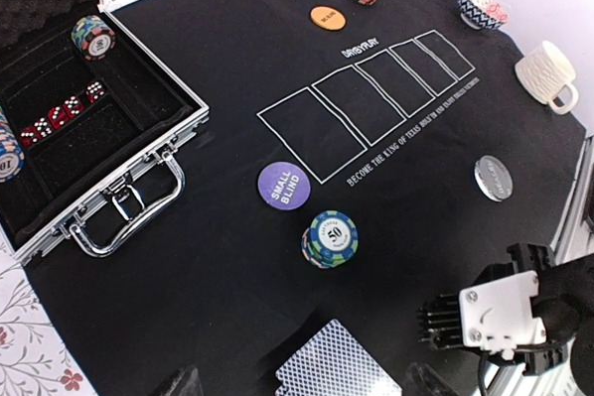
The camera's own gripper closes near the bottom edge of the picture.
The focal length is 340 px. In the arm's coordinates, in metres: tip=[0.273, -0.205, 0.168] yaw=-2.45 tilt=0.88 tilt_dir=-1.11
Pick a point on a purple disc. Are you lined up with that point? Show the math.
Purple disc: at (282, 182)
Going straight down, the gripper lands at: (246, 361)
Error right in the image ≈ 0.024 m
Error up in the image ≈ 0.153 m
Image right, in the arm's axes = (cos(yaw), sin(yaw)) = (cos(-2.45), sin(-2.45)) = (-0.770, -0.638)
Image up, in the arm's axes = (-sin(yaw), cos(yaw)) = (0.638, -0.770)
Move = error right · image right + error up · image up = 0.024 · (-0.770, -0.638) + 0.153 · (0.638, -0.770) = (0.079, -0.133) m
New position = tip + move = (0.273, -0.205) + (0.079, -0.133) = (0.352, -0.338) m
Distance to move = √(0.079² + (-0.133)²) = 0.155 m
Lined up (within 0.02 m)? 0.155 ≥ 0.02, so no
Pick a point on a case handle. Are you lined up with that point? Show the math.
Case handle: at (90, 248)
Going straight down, the gripper lands at: (246, 361)
Error right in the image ≈ -0.128 m
Error up in the image ≈ 0.074 m
Image right, in the arm's axes = (cos(yaw), sin(yaw)) = (cos(-2.45), sin(-2.45)) = (-0.770, -0.638)
Image up, in the arm's axes = (-sin(yaw), cos(yaw)) = (0.638, -0.770)
Move = error right · image right + error up · image up = -0.128 · (-0.770, -0.638) + 0.074 · (0.638, -0.770) = (0.146, 0.025) m
New position = tip + move = (0.273, -0.205) + (0.146, 0.025) = (0.419, -0.180) m
Distance to move = √(0.146² + 0.025²) = 0.148 m
Lined up (within 0.02 m)? 0.148 ≥ 0.02, so no
